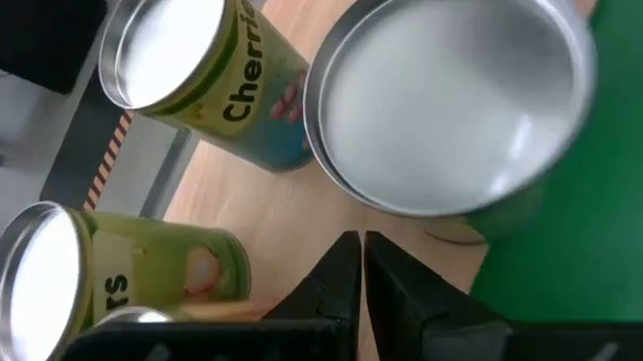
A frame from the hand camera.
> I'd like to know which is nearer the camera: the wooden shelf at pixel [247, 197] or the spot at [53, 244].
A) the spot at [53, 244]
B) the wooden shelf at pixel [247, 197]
A) the spot at [53, 244]
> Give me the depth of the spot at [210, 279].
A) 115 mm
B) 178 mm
B) 178 mm
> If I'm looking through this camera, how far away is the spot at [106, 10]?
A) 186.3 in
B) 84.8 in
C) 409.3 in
B) 84.8 in
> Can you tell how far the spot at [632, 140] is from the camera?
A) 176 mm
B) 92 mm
A) 176 mm
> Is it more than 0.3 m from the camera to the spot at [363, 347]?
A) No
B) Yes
A) No
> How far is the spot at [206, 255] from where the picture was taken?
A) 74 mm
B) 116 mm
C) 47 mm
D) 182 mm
D) 182 mm
